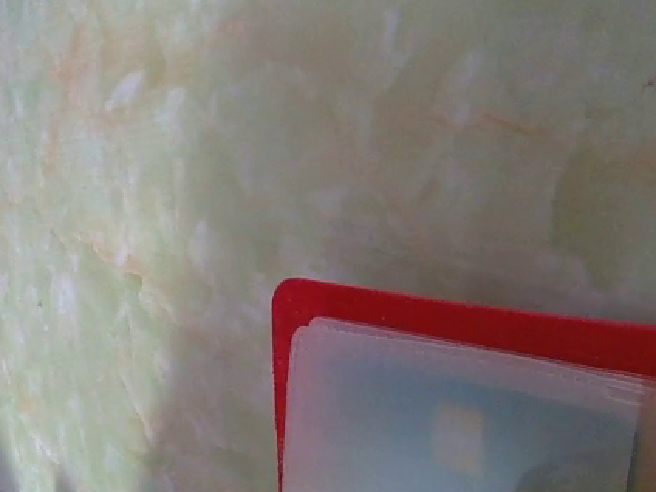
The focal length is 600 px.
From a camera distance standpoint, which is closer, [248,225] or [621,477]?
[621,477]

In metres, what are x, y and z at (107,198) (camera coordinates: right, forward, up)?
(-0.079, 0.215, 0.017)

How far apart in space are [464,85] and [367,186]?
2.8 centimetres

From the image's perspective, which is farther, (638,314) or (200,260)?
(200,260)

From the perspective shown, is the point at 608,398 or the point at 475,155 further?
the point at 475,155

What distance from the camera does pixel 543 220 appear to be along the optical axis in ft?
0.318

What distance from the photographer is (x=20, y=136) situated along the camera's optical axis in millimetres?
277

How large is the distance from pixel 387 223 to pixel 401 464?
0.046 m

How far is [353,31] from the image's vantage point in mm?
122

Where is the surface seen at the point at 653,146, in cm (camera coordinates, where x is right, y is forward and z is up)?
(4.4, 8.5, 1.3)

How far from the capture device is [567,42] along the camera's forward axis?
0.092 meters

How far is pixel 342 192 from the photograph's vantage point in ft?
0.421

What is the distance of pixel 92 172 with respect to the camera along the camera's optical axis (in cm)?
22.2

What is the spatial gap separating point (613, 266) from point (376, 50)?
0.059 m

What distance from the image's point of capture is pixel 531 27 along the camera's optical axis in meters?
0.096

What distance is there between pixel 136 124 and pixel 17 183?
133 millimetres

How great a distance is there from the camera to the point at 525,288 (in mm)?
100

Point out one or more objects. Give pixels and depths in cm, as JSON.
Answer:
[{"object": "chip", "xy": [460, 437], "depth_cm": 9.8}]
